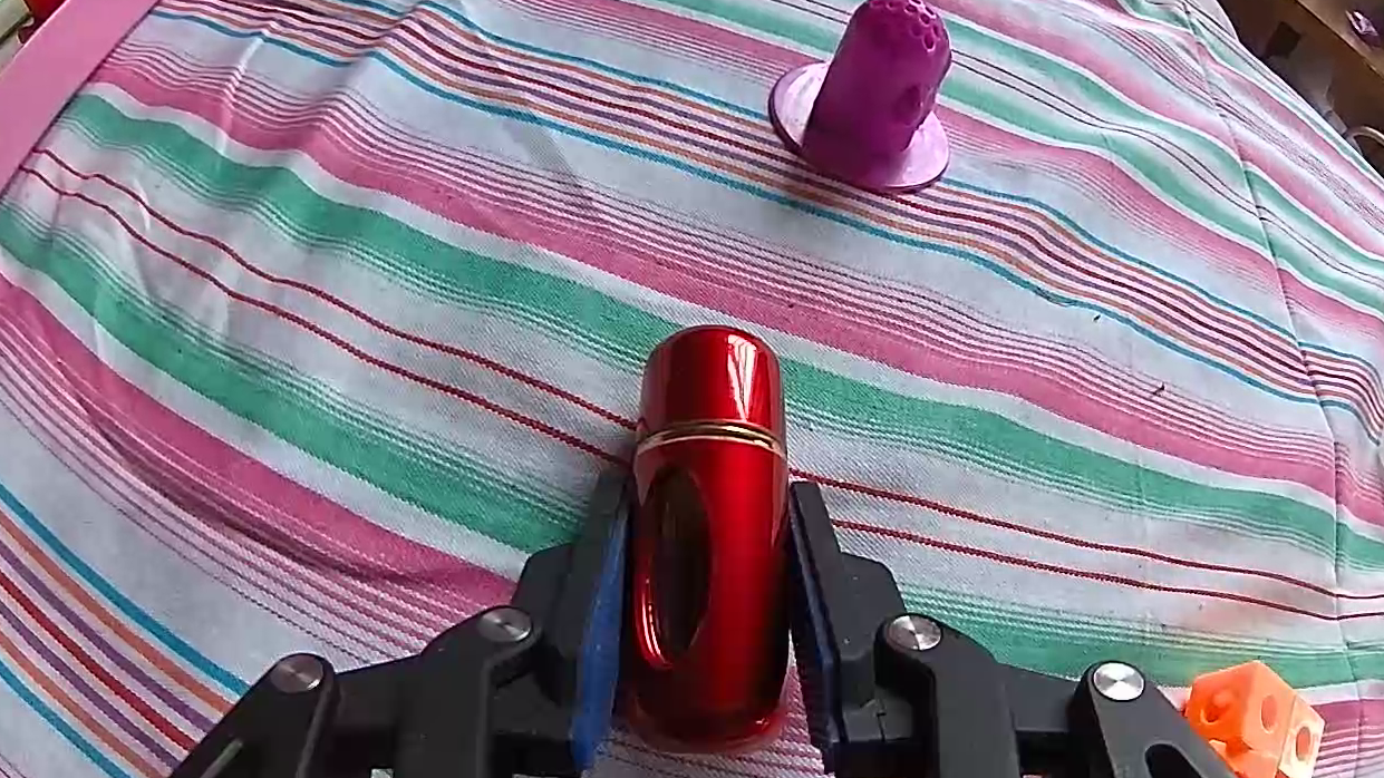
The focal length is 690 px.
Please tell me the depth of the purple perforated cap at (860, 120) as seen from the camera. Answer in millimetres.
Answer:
182 mm
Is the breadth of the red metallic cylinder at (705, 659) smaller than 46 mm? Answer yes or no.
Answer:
yes
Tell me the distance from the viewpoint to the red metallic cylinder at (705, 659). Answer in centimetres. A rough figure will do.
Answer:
9 cm
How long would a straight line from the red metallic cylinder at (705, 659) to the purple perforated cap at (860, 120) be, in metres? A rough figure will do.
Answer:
0.14 m
